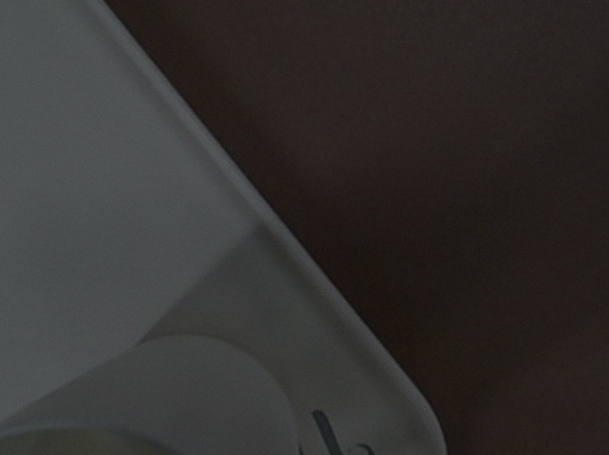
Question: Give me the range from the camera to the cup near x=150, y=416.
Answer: approx. 14 centimetres

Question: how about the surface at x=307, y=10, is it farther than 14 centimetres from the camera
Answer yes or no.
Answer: yes

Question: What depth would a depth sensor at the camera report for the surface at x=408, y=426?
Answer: approx. 20 centimetres

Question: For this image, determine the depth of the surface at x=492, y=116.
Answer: approx. 19 centimetres

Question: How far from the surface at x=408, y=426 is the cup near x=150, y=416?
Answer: approx. 9 centimetres

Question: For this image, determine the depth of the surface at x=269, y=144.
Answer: approx. 20 centimetres

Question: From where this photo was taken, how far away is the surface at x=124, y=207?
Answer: approx. 20 centimetres

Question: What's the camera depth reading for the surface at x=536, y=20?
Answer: approx. 19 centimetres

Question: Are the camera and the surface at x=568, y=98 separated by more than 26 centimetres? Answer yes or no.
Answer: no

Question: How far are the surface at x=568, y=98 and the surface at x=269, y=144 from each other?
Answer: approx. 8 centimetres

